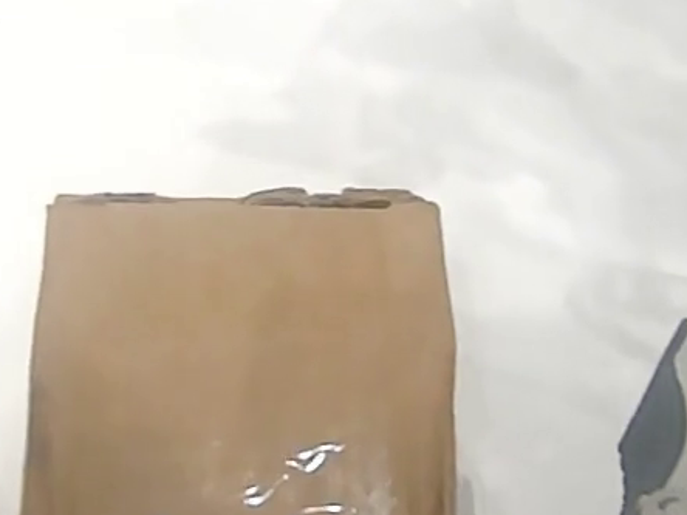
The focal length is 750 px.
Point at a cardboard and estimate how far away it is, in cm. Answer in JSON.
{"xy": [243, 373], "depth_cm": 13.4}
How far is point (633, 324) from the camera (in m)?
0.236
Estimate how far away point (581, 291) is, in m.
0.240
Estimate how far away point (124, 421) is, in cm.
13.3
